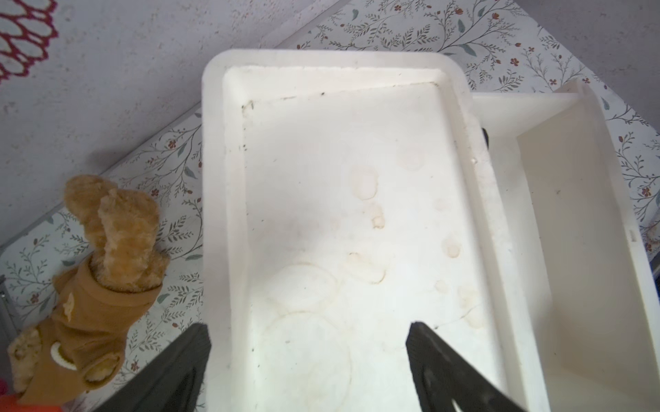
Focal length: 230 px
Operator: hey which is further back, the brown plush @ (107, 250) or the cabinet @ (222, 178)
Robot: the brown plush
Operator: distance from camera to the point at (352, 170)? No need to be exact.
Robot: The depth is 17 cm.
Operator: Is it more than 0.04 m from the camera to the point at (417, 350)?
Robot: yes
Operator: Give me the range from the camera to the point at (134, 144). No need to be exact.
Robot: Close to 46 cm.
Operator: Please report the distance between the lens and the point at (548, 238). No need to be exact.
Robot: The depth is 24 cm.
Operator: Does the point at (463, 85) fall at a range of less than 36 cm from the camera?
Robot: yes
